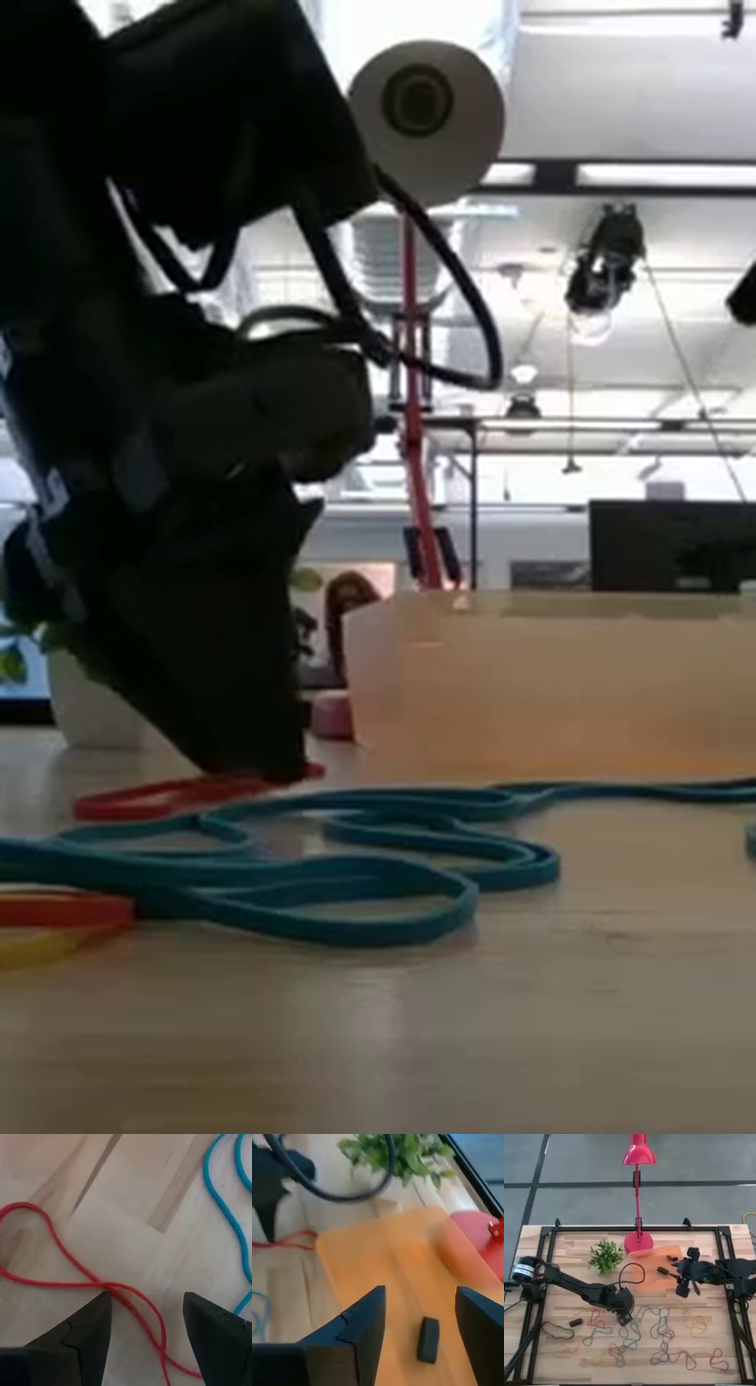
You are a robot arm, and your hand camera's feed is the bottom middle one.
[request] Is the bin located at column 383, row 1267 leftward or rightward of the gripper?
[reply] left
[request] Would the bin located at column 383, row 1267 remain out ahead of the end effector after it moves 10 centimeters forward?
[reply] yep
